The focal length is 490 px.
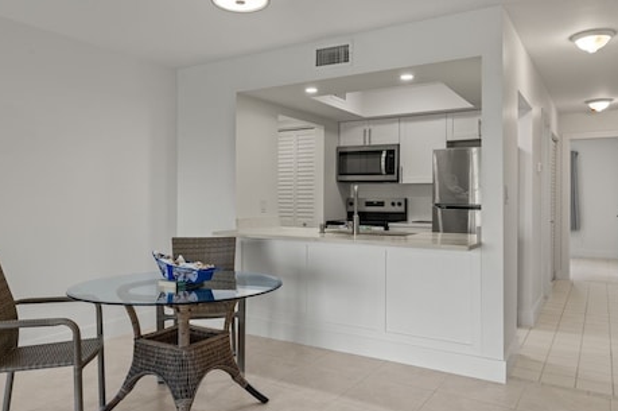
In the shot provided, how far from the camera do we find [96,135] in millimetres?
4005

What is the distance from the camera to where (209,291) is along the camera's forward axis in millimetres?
2476

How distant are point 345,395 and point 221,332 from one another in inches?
33.6

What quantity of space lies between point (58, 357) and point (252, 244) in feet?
6.94

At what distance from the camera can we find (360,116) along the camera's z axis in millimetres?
5945

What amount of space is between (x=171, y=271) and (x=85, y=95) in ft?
6.99

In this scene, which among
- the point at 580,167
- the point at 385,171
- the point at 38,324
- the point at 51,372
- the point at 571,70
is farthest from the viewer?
the point at 580,167

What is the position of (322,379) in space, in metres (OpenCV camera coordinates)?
(0.09, 1.13, 3.21)

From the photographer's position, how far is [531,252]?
463 cm

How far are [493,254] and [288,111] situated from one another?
108 inches

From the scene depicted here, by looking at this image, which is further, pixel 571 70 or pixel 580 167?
pixel 580 167

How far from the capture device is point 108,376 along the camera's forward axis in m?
3.21

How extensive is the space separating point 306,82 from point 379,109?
215cm

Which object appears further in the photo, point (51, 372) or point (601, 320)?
point (601, 320)

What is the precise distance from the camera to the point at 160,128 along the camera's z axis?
15.0 ft

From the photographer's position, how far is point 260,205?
469 cm

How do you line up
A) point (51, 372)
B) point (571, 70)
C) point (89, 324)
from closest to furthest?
point (51, 372) < point (89, 324) < point (571, 70)

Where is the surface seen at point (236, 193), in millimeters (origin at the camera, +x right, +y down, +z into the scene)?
(-650, -109, 4391)

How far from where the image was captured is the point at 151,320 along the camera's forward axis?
4.52 metres

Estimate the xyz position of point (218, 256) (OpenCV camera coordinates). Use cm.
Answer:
(-64, 36, 349)

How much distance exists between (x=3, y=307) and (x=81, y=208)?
159cm

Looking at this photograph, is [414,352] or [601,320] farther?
[601,320]

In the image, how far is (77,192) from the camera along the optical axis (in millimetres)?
3868
